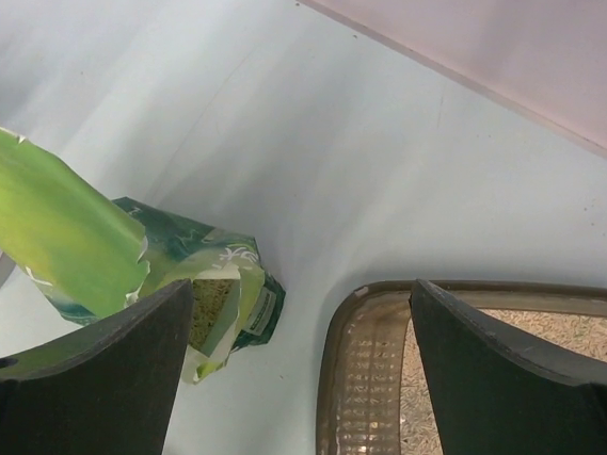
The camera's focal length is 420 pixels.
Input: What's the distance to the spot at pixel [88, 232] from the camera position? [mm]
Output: 241 mm
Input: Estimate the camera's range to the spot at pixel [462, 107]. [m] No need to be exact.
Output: 0.52 m
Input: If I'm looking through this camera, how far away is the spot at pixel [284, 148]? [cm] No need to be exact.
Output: 51 cm
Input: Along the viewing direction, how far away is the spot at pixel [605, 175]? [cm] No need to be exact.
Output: 49 cm
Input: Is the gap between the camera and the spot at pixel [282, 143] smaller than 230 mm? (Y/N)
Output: N
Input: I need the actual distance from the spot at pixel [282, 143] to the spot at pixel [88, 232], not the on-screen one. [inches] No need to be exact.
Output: 12 in
